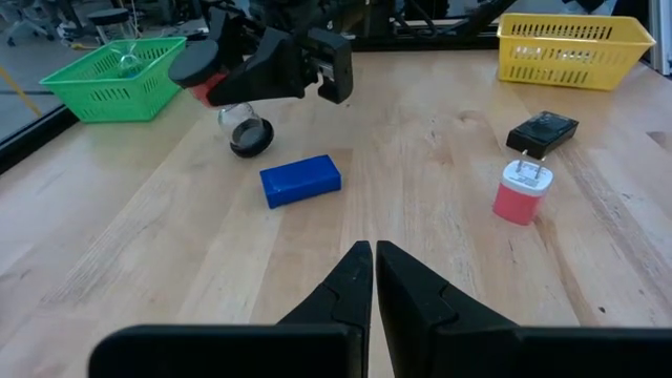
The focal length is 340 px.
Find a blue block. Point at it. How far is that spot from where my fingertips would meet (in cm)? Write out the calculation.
Where the fingertips would meet: pixel (370, 251), depth: about 11.0 cm
Blue block: pixel (299, 180), depth: about 27.4 cm
Forward = object depth - fingertip depth = 27.4 - 11.0 = 16.4 cm
Right of the fingertips: about -4.1 cm
Down from the fingertips: about -2.9 cm
Distance = sqrt(forward^2 + right^2 + down^2) = sqrt(16.4^2 + (-4.1)^2 + (-2.9)^2) = 17.2 cm
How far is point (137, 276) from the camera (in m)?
0.230
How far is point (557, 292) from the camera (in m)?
0.202
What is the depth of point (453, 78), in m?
0.447
